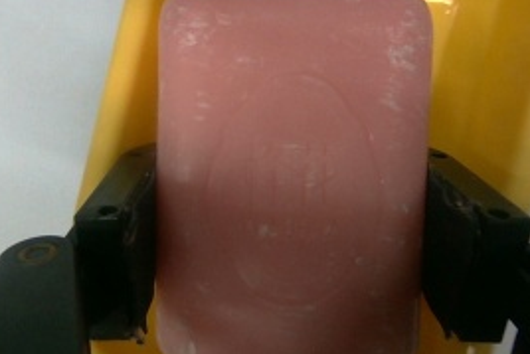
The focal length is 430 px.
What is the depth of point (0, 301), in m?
0.053
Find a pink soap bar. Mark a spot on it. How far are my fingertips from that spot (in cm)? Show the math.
Where the fingertips would meet: at (272, 181), depth: about 11.2 cm
Pink soap bar: at (295, 70), depth: about 6.9 cm
Ahead = object depth - fingertip depth = 6.9 - 11.2 = -4.3 cm
Right of the fingertips: about 0.0 cm
Down from the fingertips: about -2.0 cm
Straight-line distance = sqrt(ahead^2 + right^2 + down^2) = sqrt((-4.3)^2 + 0.0^2 + (-2.0)^2) = 4.7 cm
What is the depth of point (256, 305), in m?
0.072
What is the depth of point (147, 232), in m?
0.073
